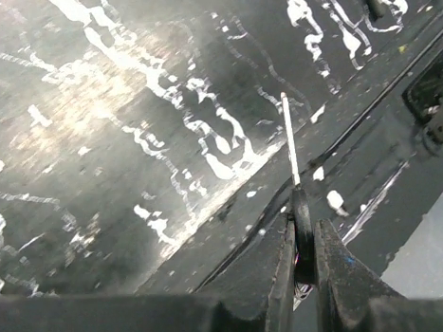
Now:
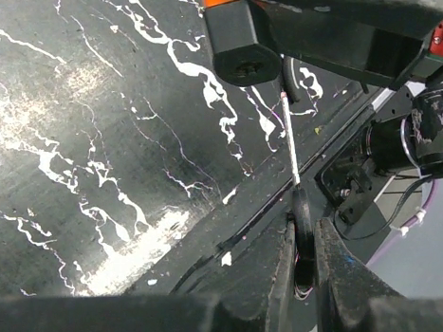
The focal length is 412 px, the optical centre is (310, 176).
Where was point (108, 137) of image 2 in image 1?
[205, 55]
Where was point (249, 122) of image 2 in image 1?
[334, 40]
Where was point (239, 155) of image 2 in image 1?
[326, 72]
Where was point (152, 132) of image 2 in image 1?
[243, 49]
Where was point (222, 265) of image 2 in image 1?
[314, 179]
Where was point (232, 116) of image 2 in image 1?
[318, 33]
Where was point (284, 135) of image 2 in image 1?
[369, 52]
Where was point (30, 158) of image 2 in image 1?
[139, 76]
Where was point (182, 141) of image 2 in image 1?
[272, 59]
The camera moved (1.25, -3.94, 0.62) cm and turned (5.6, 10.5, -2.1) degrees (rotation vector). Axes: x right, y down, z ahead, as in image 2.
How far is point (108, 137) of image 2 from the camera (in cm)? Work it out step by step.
In image 1: (205, 55)
Lens distortion: small
Corrected for the turn = (205, 55) rotated by (-5.6, -10.5, 2.1) degrees = (128, 86)
Shift in y = 86 − 137 = -51 px
Pixels from centre = 86 − 176 = -90 px
Depth = (focal length × move down − pixels from centre × move ahead) / shift = (412 × (-3.94) − (-90) × 0.62) / (-51) = (-1623.28 − (-55.8)) / (-51) = -1567.48 / (-51) = 30.7 cm
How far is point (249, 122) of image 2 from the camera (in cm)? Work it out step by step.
In image 1: (334, 40)
Lens distortion: small
Corrected for the turn = (334, 40) rotated by (-5.6, -10.5, 2.1) degrees = (263, 82)
Shift in y = 82 − 122 = -40 px
Pixels from centre = 82 − 176 = -94 px
Depth = (focal length × move down − pixels from centre × move ahead) / shift = (412 × (-3.94) − (-94) × 0.62) / (-40) = (-1623.28 − (-58.28)) / (-40) = -1565 / (-40) = 39.1 cm
